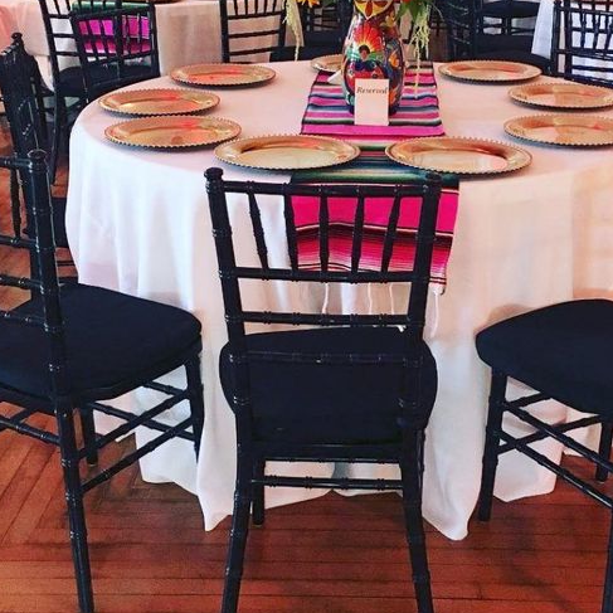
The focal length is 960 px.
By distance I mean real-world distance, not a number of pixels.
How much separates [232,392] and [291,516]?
1.93 feet

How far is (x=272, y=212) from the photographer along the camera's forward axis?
6.53ft

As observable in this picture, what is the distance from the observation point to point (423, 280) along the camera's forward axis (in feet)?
5.35

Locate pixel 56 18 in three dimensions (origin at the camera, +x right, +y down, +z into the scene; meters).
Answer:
(-1.07, -1.23, 4.10)

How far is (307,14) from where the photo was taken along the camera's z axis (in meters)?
5.27

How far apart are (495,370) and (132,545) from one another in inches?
36.2

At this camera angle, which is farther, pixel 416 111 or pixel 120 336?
pixel 416 111

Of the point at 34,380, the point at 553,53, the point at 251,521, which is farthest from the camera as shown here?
the point at 553,53

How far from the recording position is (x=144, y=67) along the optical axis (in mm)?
4374

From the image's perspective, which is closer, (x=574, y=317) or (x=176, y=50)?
(x=574, y=317)

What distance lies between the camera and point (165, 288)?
2184mm

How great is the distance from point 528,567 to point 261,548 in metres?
0.60

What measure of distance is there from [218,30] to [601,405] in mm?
3132

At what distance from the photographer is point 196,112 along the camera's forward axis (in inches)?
98.3

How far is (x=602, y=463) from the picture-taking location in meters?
1.93

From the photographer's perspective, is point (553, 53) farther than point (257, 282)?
Yes

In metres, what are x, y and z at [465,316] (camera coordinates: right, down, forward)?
(0.35, 0.02, 2.08)

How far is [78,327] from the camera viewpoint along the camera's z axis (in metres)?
2.07

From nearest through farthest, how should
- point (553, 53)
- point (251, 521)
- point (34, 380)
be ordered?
1. point (34, 380)
2. point (251, 521)
3. point (553, 53)

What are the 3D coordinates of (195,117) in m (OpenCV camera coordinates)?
(-0.28, -0.47, 2.40)

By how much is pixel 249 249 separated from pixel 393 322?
476 millimetres

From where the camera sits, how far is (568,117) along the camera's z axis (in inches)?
93.9

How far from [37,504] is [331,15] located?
431 cm
